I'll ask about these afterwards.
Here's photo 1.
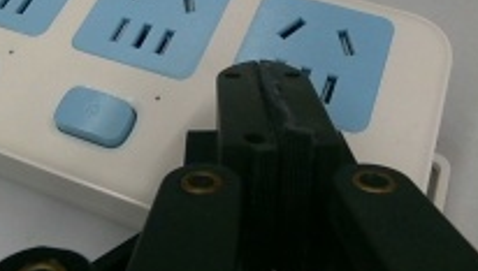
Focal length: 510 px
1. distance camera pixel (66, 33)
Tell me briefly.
It's roughly 5.1 in from the lens.
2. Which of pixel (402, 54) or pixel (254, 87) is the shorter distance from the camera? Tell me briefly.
That would be pixel (254, 87).
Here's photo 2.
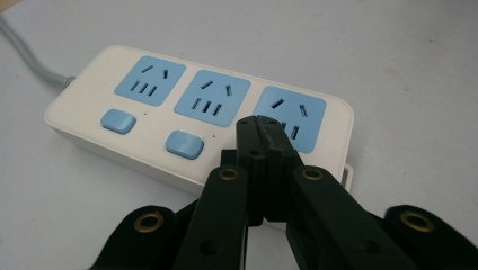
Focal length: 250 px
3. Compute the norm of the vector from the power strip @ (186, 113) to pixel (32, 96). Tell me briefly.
Close to 5.8 in.
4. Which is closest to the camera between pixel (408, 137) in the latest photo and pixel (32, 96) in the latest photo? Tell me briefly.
The nearer one is pixel (408, 137) in the latest photo.
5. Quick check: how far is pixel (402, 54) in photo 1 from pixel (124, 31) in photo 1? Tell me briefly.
2.7 in
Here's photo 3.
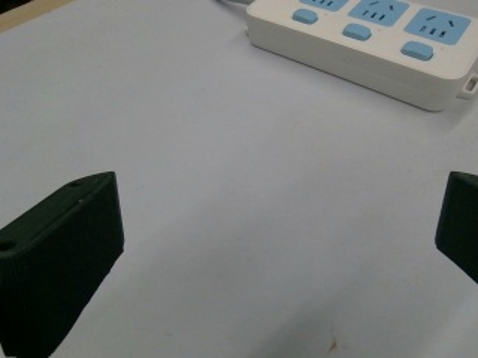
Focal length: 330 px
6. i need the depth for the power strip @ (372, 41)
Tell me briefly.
It's 8.4 in away.
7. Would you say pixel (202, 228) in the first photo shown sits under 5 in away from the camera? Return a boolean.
true
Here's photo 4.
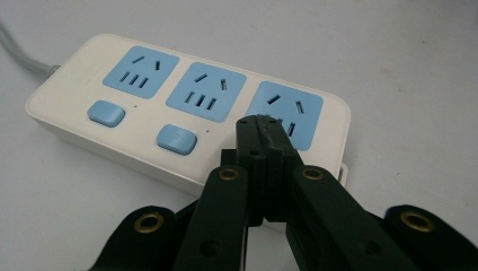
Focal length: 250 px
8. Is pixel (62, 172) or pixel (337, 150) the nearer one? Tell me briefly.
Pixel (337, 150).
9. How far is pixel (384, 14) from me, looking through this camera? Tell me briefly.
The camera is 8.0 in from pixel (384, 14).
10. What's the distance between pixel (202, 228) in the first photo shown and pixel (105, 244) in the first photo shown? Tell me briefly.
3.0 in
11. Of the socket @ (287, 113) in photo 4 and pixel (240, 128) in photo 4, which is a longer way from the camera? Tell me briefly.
The more distant is the socket @ (287, 113) in photo 4.
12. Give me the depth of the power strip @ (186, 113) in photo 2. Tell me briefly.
Somewhere near 5.2 in.
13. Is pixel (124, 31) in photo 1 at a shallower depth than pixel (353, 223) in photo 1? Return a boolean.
false
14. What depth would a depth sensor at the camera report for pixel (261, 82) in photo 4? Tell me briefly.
The camera is 5.2 in from pixel (261, 82) in photo 4.
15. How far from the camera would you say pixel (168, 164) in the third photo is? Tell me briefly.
Pixel (168, 164) in the third photo sits about 8.6 in away.
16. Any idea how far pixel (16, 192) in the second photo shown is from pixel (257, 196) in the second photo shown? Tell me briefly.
Close to 6.3 in.
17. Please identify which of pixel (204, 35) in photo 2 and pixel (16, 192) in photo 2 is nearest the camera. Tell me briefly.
Pixel (16, 192) in photo 2, I think.
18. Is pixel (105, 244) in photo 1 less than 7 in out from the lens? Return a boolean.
true
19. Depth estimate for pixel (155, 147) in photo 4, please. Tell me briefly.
4.6 in or so.
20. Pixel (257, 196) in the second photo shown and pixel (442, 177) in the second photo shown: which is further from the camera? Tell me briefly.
Pixel (442, 177) in the second photo shown is more distant.
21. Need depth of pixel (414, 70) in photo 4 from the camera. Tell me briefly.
Roughly 6.7 in.
